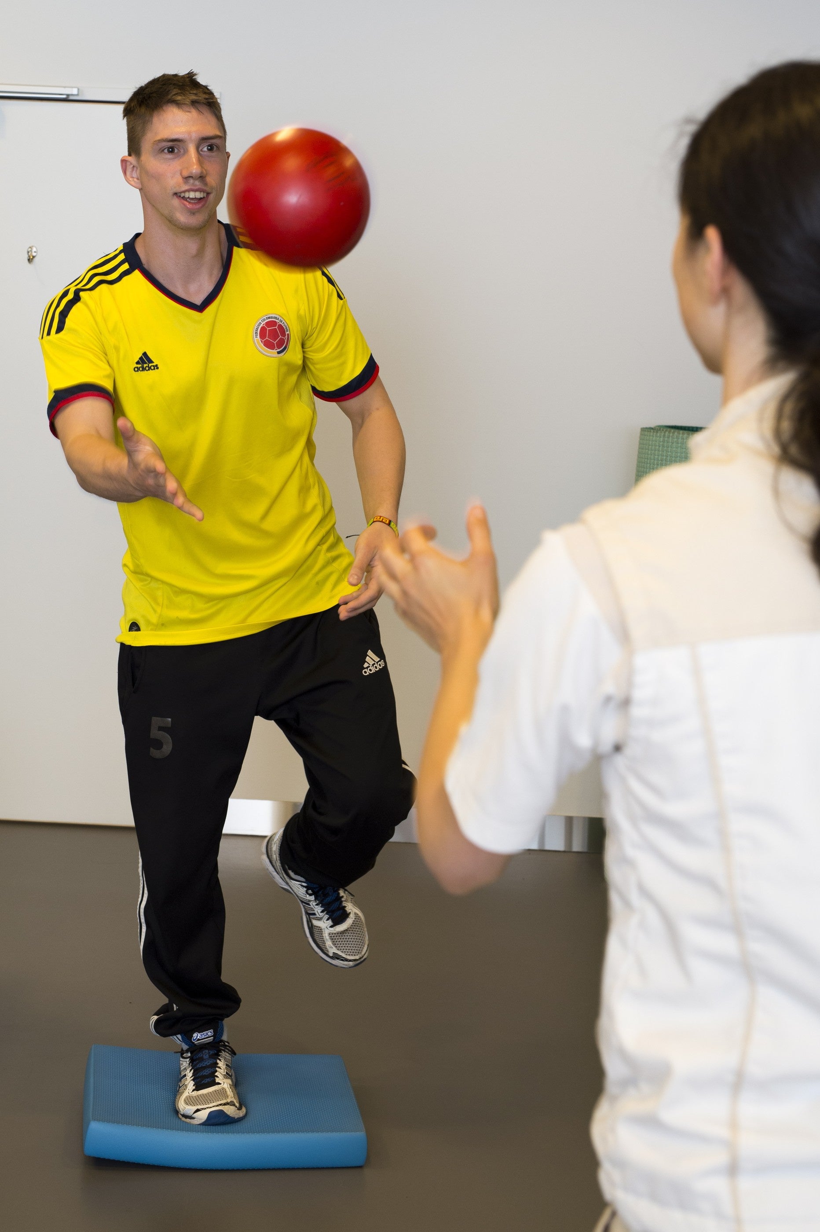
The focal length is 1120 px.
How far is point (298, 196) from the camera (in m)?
1.819
